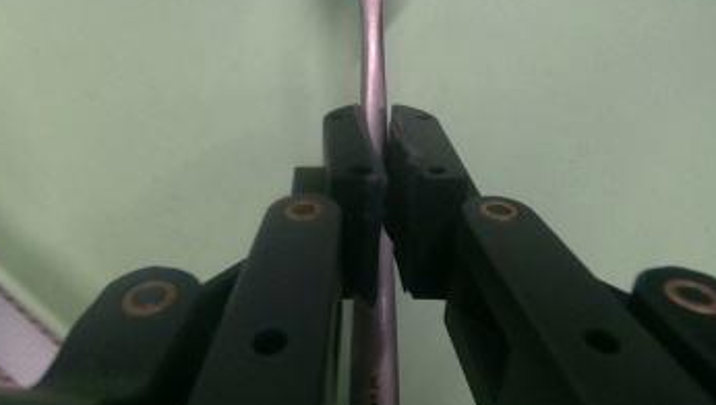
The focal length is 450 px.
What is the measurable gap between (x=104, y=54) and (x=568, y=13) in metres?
0.143

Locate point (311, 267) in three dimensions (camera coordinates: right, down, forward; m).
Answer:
(-0.007, 0.010, 0.066)

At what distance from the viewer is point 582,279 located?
65 millimetres

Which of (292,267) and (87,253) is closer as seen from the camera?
(292,267)

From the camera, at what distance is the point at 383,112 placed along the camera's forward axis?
0.108 meters

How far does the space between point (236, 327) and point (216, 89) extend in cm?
8.6

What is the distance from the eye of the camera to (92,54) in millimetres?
117

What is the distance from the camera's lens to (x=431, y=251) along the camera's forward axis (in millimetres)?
86

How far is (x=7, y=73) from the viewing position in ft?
0.367

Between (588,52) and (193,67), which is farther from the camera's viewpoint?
(588,52)

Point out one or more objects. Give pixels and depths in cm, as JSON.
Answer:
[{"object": "fork", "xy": [375, 34], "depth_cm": 11.0}]

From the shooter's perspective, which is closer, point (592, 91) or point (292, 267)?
point (292, 267)

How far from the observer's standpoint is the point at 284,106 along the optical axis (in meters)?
0.127

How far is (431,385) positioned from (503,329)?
73 millimetres

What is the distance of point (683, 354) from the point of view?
0.189 feet

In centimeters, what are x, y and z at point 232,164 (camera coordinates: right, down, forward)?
(-3.5, -1.1, 12.3)

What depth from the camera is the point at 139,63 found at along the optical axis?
119 millimetres

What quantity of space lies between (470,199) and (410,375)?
0.067m
